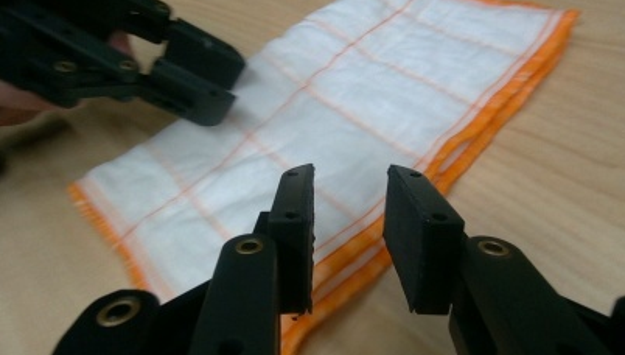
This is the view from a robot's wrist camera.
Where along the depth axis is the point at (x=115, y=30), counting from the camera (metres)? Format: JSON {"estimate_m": 0.168}
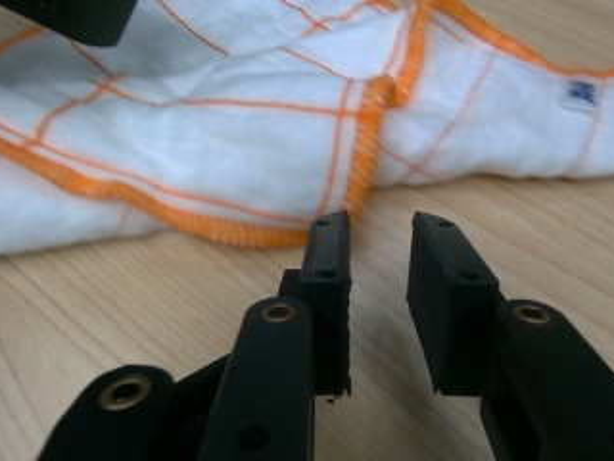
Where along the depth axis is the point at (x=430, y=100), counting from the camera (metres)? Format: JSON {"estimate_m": 0.151}
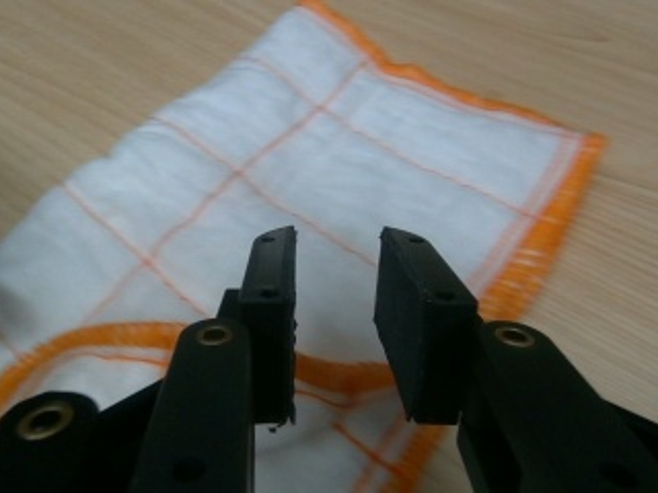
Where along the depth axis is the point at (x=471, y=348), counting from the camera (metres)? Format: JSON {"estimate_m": 0.075}
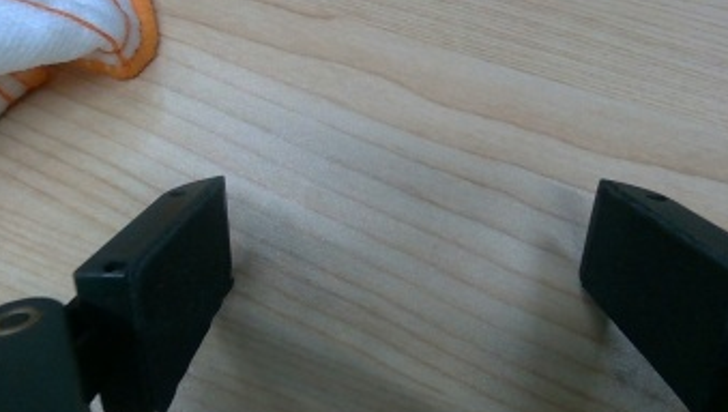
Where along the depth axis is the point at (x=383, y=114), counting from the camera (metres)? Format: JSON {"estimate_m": 0.120}
